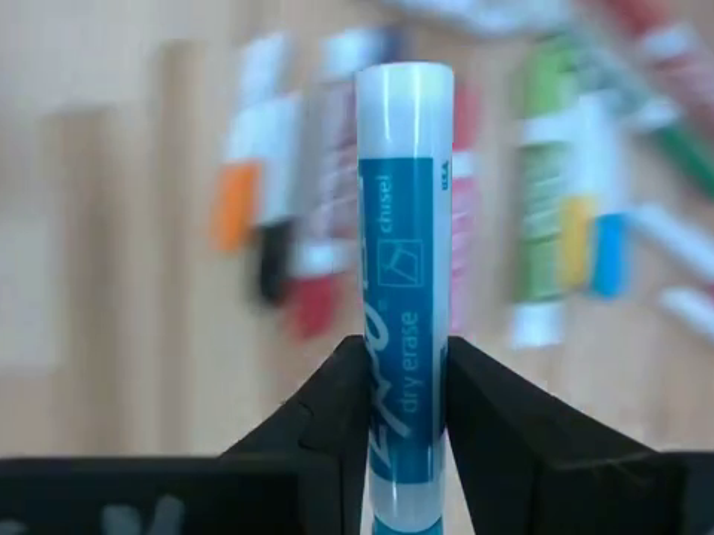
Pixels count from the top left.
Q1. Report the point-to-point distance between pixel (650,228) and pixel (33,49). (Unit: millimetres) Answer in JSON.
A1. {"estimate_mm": 266}

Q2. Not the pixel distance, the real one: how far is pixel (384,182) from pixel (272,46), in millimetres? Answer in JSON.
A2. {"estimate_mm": 144}

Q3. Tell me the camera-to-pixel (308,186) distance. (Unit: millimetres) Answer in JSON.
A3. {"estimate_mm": 191}

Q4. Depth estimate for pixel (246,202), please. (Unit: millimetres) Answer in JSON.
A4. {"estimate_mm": 196}

